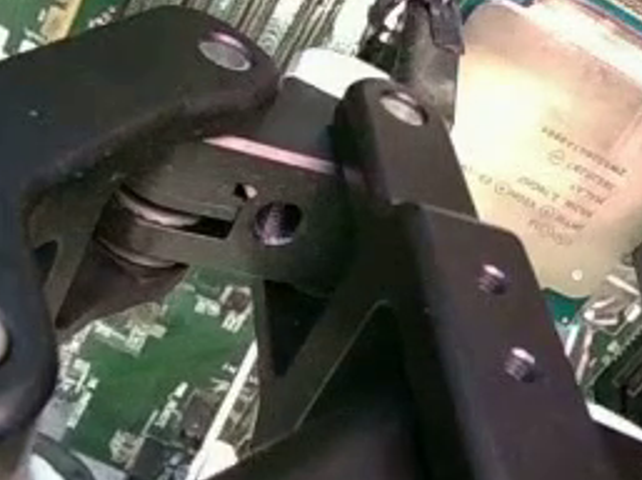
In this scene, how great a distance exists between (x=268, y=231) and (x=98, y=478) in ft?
0.513

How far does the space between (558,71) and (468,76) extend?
13 mm

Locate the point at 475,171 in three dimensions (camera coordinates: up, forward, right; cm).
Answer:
(1.1, 15.3, 2.4)

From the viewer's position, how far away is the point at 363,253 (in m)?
0.098

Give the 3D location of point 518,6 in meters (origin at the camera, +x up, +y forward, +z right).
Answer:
(0.034, 0.140, 0.029)

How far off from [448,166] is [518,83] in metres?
0.044

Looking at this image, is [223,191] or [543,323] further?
[223,191]

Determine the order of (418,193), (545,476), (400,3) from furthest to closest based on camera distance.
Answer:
(400,3) > (418,193) > (545,476)

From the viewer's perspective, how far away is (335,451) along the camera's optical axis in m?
0.075

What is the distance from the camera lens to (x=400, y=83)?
0.119 m

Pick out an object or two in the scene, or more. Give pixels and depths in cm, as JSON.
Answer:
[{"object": "cpu", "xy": [600, 141], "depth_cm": 14.8}]

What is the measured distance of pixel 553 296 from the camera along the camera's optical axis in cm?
16.8

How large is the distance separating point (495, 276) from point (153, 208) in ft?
0.128

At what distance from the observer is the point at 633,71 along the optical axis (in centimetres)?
14.2

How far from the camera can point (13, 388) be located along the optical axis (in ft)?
0.218

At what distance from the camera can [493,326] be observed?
82 millimetres

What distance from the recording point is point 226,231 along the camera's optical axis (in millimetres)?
111

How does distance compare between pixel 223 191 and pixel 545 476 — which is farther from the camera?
pixel 223 191
